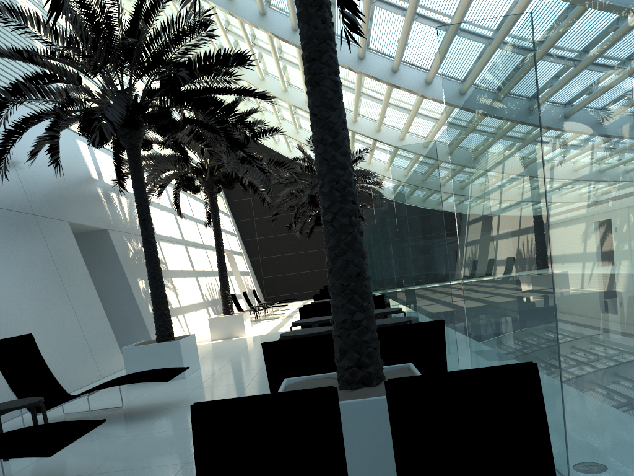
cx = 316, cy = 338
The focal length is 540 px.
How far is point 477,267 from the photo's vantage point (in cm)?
307

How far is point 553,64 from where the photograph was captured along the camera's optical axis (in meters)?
2.71

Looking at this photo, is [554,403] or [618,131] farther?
[554,403]

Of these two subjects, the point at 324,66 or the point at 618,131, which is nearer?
the point at 618,131

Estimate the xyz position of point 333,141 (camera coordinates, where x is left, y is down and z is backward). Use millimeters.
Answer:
(-106, -1277, -3503)

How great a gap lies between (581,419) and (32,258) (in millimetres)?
9316

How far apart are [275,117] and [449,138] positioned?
25.5m

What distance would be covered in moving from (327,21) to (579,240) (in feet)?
6.98

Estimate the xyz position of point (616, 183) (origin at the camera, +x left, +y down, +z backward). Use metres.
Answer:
(-1.26, -0.65, -2.27)

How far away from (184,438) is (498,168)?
3788 millimetres

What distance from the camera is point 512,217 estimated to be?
3031 millimetres

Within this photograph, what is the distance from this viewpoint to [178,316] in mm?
16228

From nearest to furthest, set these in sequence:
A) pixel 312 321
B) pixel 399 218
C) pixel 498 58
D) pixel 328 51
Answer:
pixel 498 58 → pixel 328 51 → pixel 399 218 → pixel 312 321

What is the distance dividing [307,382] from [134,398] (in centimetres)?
458

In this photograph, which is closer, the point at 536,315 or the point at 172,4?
the point at 536,315

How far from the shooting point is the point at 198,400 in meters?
7.06

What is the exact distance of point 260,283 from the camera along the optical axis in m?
34.0

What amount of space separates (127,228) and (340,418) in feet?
44.6

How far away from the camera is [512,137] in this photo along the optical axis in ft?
9.77

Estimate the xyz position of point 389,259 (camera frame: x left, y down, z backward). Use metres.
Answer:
(-1.17, -1.27, -8.68)

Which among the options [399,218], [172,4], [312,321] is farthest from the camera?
[172,4]

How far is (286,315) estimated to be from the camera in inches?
865

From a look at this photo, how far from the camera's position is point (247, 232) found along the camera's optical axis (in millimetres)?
33703
